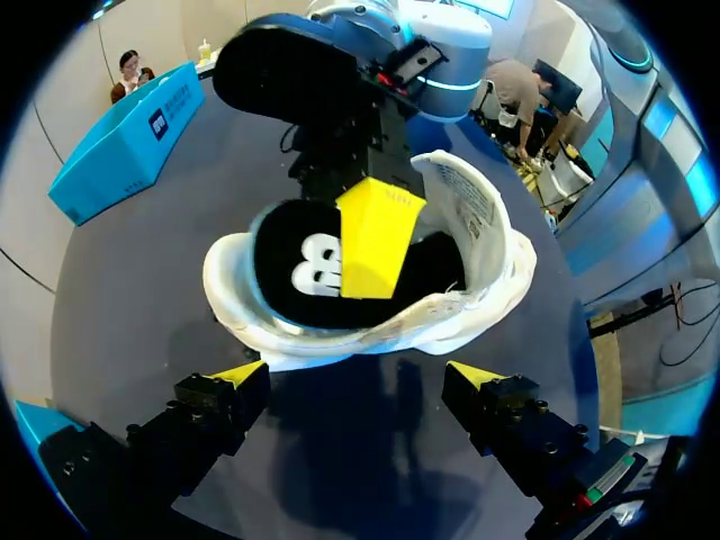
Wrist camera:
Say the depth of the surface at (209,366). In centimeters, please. 18.3 cm
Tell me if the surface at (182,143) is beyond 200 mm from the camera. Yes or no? yes
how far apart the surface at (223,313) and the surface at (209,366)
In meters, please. 0.126 m
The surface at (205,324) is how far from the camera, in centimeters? 19.9 cm
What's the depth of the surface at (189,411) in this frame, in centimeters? 4.8 cm
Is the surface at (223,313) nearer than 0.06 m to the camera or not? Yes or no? no
